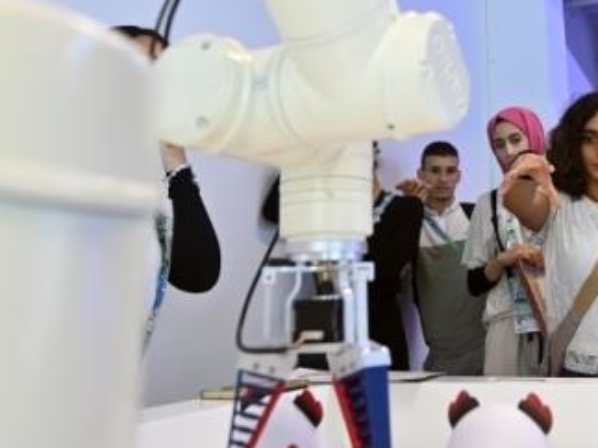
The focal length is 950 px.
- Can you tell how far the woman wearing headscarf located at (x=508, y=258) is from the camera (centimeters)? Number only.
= 274
